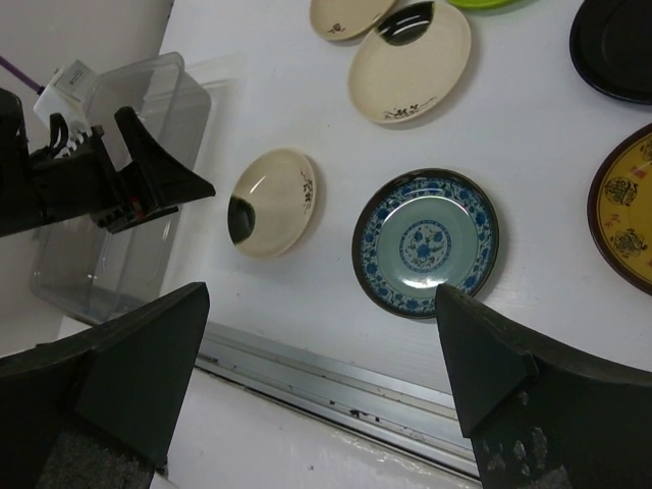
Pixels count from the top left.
- What lateral direction should the gripper take to retreat from the glossy black plate at (x=612, y=30)?
- Left.
- Is the cream plate at (x=272, y=198) at a distance of more than 50 centimetres from the gripper's fingertips, in a straight line?
- No.
- Taking the cream plate at (x=272, y=198) as the reference, is the glossy black plate at (x=612, y=30) farther or closer from the camera's point of view?
- Closer.
